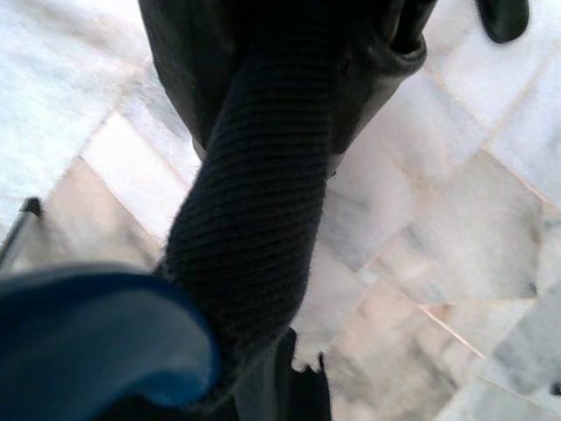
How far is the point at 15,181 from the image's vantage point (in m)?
0.640

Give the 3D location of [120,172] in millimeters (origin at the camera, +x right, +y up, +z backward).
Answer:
(-294, 81, -635)

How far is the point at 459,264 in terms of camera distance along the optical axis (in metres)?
0.674

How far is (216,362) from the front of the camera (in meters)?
0.060

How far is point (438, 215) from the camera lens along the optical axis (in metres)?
0.648

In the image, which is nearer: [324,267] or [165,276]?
[165,276]

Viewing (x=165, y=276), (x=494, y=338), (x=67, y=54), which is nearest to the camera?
(x=165, y=276)

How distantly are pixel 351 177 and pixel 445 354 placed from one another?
43.7 cm

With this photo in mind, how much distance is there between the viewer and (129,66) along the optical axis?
0.587 metres

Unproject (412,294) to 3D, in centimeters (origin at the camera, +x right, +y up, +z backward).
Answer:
(26.1, -15.5, -69.2)

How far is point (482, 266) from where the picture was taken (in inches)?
26.56

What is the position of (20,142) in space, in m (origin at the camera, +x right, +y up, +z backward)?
(-0.471, 0.134, -0.623)

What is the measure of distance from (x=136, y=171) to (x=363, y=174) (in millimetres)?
413

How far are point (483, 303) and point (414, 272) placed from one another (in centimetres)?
16.2

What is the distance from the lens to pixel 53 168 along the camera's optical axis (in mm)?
634

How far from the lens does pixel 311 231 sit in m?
0.062

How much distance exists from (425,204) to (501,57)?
0.893 ft

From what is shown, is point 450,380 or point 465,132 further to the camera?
point 450,380

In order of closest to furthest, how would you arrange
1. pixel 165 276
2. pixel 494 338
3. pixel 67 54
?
1. pixel 165 276
2. pixel 67 54
3. pixel 494 338

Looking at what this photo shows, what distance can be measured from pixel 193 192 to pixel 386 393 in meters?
0.837

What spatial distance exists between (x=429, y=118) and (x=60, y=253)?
733mm

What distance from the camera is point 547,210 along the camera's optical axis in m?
0.643

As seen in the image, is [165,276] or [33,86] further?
[33,86]
